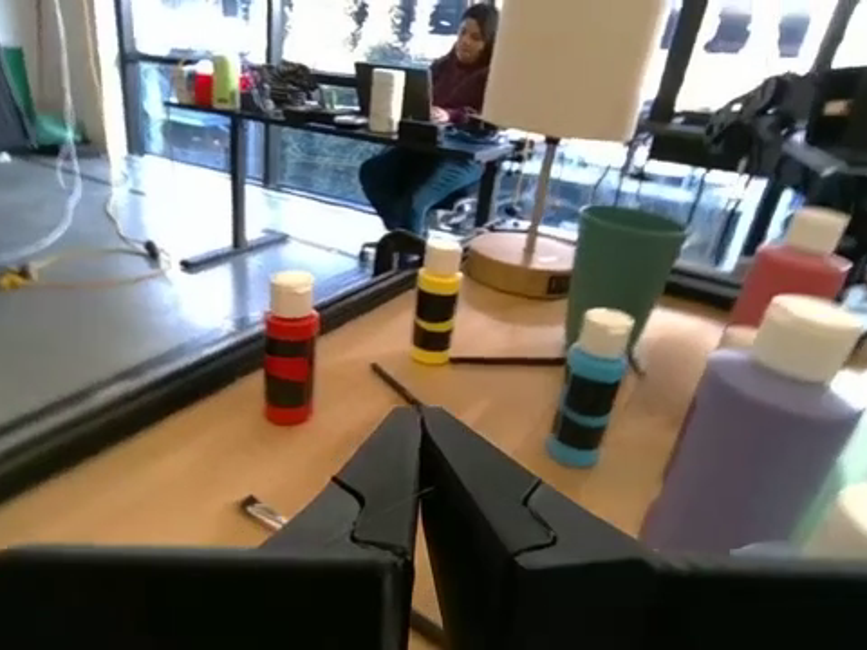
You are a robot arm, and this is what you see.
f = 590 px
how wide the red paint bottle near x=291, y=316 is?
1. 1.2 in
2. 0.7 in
1

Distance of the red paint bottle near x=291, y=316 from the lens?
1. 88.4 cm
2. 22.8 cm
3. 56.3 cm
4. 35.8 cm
4

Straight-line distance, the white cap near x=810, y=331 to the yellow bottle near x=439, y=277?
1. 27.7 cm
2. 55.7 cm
1

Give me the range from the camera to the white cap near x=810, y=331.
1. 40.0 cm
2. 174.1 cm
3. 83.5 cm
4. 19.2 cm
4

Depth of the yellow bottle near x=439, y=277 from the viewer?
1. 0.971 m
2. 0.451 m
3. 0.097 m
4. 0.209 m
2

